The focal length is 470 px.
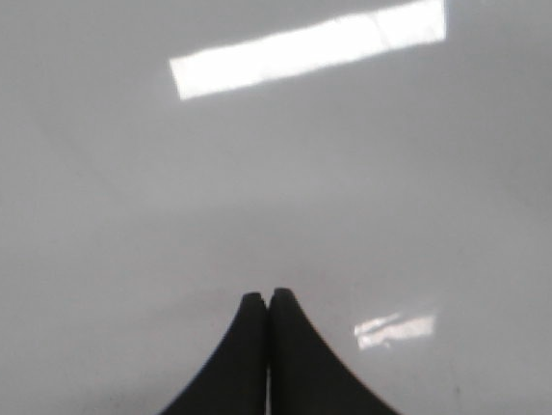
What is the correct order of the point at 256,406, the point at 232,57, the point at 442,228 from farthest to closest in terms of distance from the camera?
the point at 232,57
the point at 442,228
the point at 256,406

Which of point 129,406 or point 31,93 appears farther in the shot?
point 31,93

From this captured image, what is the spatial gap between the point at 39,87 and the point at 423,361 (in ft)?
0.598

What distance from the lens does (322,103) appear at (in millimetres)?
180

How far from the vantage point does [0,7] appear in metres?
0.204

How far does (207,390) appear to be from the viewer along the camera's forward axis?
0.242 feet

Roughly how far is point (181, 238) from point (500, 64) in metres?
0.134

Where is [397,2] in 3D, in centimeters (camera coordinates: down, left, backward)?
(-7.9, -4.7, -18.3)

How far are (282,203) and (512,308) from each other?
8.5cm

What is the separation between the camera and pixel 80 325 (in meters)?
0.175

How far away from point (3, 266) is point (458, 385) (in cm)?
17.1

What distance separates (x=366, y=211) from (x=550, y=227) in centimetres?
6.1

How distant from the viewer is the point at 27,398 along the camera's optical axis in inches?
6.81

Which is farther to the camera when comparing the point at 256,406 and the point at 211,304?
the point at 211,304

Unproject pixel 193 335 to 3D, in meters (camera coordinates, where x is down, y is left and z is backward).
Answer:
(0.046, 0.030, -0.170)

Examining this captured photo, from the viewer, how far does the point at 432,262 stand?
166 mm

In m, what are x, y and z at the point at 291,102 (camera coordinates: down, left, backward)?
(-0.040, -0.006, -0.182)

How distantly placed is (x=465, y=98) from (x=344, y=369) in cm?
12.9

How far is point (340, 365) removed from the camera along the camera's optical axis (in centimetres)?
8.2

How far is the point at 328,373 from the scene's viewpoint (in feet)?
0.256

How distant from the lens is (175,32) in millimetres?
193

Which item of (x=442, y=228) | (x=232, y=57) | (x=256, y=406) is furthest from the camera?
(x=232, y=57)

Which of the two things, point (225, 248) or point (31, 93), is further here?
point (31, 93)
